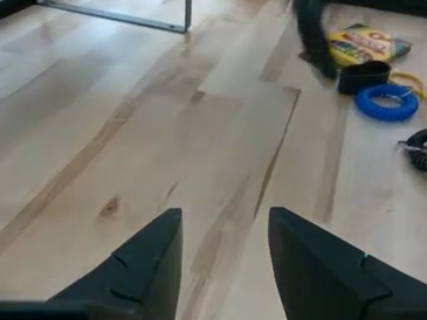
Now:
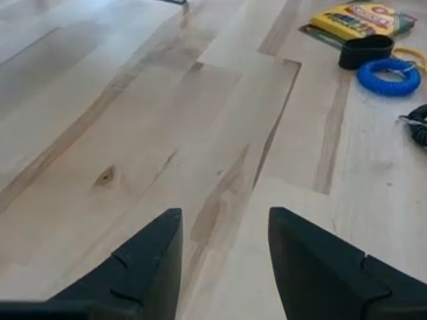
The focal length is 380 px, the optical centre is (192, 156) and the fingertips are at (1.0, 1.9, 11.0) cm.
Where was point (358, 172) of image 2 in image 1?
[359, 199]
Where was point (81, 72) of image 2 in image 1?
[85, 104]
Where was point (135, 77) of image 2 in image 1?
[137, 108]
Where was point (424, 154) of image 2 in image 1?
[423, 180]
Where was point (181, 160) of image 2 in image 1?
[184, 190]
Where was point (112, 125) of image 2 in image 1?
[116, 156]
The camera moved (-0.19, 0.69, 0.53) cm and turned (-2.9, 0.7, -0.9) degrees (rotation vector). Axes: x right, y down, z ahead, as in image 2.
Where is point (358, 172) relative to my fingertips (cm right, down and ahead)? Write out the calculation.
Same point in image 1: (359, 199)
Lens distortion: small
Corrected for the turn = (359, 199) rotated by (2.9, -0.7, 0.9) degrees = (352, 182)
Parallax in y = 182 - 172 = 10 px
Pixels from centre = 182 - 156 = 26 px
Depth = (focal length * move down - pixels from centre * move ahead) / parallax = (380 * 0.69 - 26 * 0.53) / 10 = (262.2 - 13.78) / 10 = 248.42 / 10 = 24.8 cm
Right of the camera = (x - centre x) * depth / focal length = (358 - 192) * 24.8 / 380 = 10.8 cm
Down from the camera = (y - centre y) * depth / focal length = (172 - 156) * 24.8 / 380 = 1.0 cm
Offset = (right, down, depth) - fingertips = (10.8, 1.0, 24.8) - (1.0, 1.9, 11.0) = (9.8, -0.9, 13.8) cm
Between the fingers? no
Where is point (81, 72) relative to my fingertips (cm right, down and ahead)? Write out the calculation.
Same point in image 1: (85, 104)
Lens distortion: small
Corrected for the turn = (85, 104) rotated by (2.9, -0.7, 0.9) degrees = (80, 82)
Parallax in y = 82 - 72 = 10 px
Pixels from centre = 82 - 156 = -74 px
Depth = (focal length * move down - pixels from centre * move ahead) / parallax = (380 * 0.69 - (-74) * 0.53) / 10 = (262.2 - (-39.22)) / 10 = 301.42 / 10 = 30.1 cm
Right of the camera = (x - centre x) * depth / focal length = (81 - 192) * 30.1 / 380 = -8.8 cm
Down from the camera = (y - centre y) * depth / focal length = (72 - 156) * 30.1 / 380 = -6.7 cm
Offset = (right, down, depth) - fingertips = (-8.8, -6.7, 30.1) - (1.0, 1.9, 11.0) = (-9.8, -8.6, 19.1) cm
Between the fingers? no
